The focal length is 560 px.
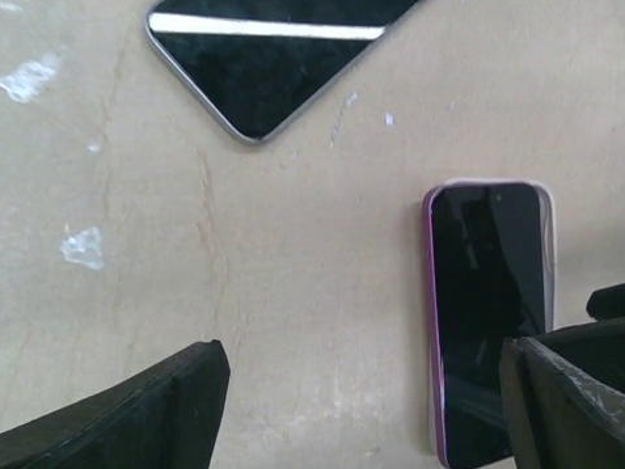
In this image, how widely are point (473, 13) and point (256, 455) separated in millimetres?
251

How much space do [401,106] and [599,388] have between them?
0.689ft

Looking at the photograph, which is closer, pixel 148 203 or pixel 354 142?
pixel 148 203

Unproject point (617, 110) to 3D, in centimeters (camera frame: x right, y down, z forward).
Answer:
(18.9, -7.7, 32.7)

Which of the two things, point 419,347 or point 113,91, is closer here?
point 113,91

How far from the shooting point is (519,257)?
0.290m

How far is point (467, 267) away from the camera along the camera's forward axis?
0.282m

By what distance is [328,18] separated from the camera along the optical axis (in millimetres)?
267

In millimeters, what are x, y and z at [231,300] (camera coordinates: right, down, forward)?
(-35, 30, 261)

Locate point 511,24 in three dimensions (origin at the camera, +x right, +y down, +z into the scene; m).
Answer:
(0.111, -0.118, 0.305)

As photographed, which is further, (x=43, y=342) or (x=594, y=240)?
(x=594, y=240)

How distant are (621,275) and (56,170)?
1.017ft

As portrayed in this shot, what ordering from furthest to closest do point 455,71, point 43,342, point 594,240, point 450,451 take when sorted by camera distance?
point 594,240 > point 455,71 > point 450,451 > point 43,342

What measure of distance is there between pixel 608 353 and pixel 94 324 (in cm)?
20.2

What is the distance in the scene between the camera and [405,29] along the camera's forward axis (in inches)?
11.29

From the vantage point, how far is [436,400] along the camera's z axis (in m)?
0.283

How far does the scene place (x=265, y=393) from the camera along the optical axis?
26.5 cm

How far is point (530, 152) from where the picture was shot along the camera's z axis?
12.12 inches

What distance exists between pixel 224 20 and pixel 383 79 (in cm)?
8.0

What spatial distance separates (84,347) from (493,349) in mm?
192

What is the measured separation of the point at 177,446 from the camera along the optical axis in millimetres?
116

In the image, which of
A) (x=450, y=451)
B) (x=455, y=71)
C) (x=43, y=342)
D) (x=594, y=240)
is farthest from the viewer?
(x=594, y=240)

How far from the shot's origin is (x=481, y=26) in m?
0.299
